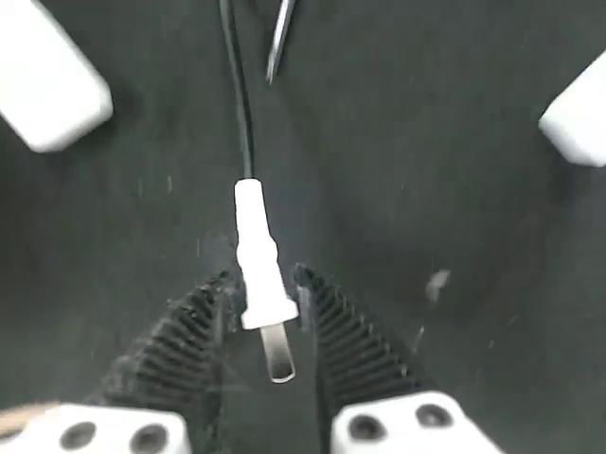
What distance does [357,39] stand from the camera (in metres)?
0.173

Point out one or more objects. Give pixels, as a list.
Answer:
- plug (263, 283)

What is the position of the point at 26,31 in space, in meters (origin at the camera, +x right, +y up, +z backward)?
(-0.091, 0.064, -0.144)

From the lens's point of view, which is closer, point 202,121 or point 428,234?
point 202,121

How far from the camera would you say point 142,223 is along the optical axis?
0.582 ft

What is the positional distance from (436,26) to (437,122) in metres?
0.039

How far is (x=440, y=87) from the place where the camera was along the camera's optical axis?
0.599ft

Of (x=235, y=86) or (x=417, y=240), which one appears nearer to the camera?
(x=235, y=86)

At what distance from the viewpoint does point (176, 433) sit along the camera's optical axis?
0.073 meters

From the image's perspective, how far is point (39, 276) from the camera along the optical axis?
0.578 ft

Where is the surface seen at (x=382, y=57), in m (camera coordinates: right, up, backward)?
(0.034, 0.067, -0.176)

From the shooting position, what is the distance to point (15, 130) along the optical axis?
16.2 cm

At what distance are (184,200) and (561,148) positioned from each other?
6.68 inches

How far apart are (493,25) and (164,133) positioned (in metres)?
0.143

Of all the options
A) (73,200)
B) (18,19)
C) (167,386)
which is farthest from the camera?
(73,200)

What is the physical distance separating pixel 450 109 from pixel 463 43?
0.027 metres

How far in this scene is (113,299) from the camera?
183 millimetres

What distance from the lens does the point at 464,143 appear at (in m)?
0.190
